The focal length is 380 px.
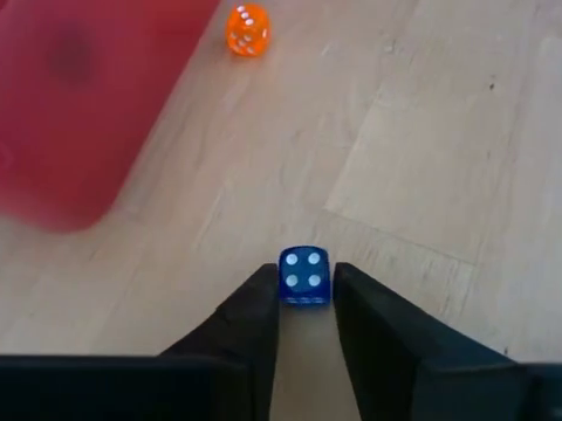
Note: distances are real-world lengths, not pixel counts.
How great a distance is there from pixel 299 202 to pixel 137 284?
6.1 centimetres

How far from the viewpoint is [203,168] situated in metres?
0.137

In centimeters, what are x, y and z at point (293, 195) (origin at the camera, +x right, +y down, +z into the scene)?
(0.4, -0.5, 13.1)

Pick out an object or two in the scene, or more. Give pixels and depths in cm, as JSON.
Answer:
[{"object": "small blue die", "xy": [302, 275], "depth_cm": 10.6}]

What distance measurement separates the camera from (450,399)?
5.0 centimetres

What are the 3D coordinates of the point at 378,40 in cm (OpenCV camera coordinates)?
(3.8, -6.7, 15.0)

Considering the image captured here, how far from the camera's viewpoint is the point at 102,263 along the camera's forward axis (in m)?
0.127

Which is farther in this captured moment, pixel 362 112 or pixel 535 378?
pixel 362 112

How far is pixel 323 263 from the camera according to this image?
0.107m

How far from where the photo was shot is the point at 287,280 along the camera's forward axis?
0.106m

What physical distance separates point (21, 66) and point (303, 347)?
102mm

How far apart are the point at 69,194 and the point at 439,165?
12.0 centimetres

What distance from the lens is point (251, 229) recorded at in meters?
0.128

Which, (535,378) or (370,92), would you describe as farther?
(370,92)

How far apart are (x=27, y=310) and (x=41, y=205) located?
0.042 meters

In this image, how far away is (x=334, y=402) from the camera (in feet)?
0.358

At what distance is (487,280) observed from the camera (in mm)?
118

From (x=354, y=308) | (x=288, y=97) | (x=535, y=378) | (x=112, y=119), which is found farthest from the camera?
(x=288, y=97)
